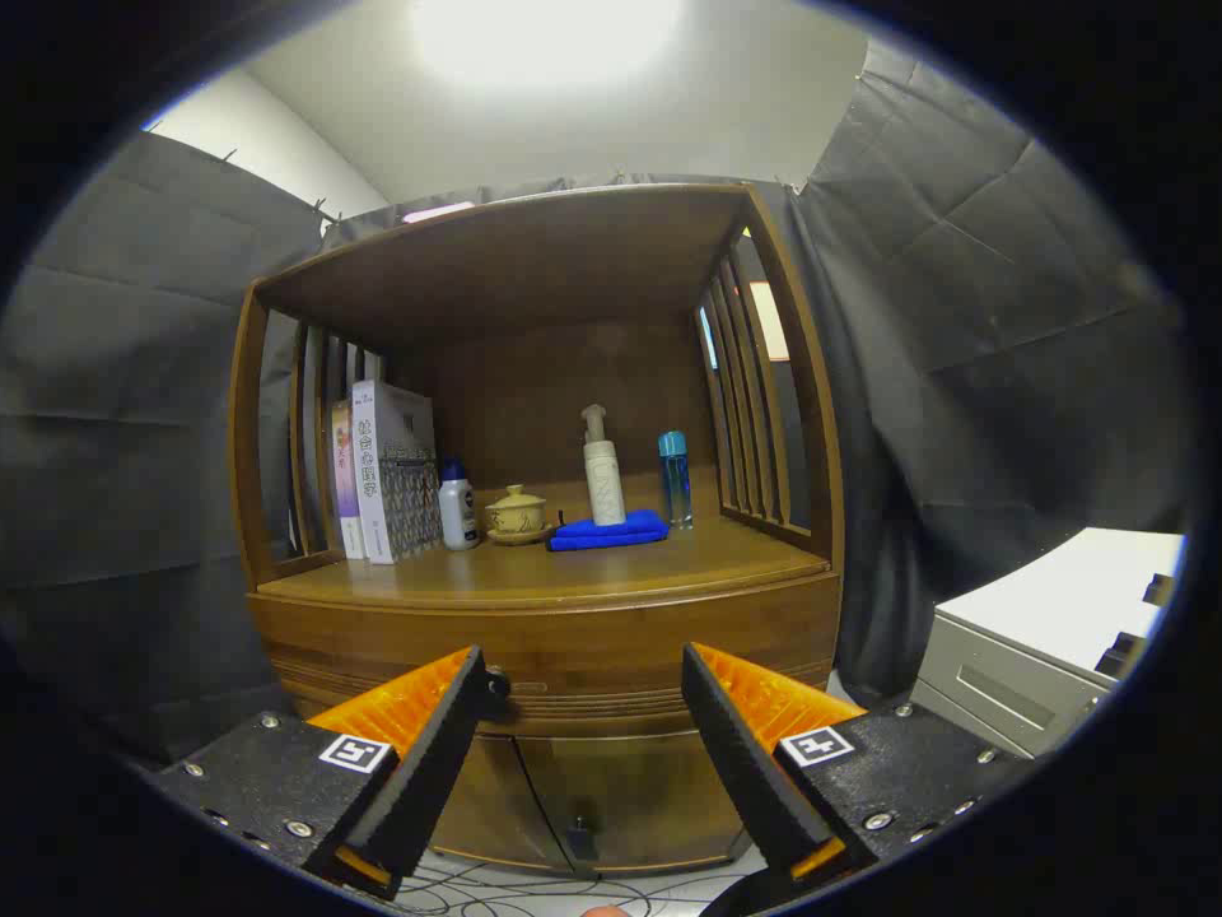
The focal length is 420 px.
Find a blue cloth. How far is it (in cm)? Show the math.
Location: (581, 536)
Endpoints: (549, 541), (665, 522)
Span in the image = sqrt((665 - 549)^2 + (541 - 522)^2) = 118 px
True span: about 13.0 cm
Distance = focal length * true span / span in the image = 420 * 13.0 / 118 = 46.3 cm
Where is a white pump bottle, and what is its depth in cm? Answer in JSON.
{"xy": [597, 447], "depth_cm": 54.1}
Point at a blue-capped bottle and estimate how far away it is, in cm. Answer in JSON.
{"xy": [671, 443], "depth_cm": 51.4}
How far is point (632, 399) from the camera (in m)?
0.618
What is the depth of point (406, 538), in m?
0.471
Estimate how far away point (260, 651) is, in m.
0.654
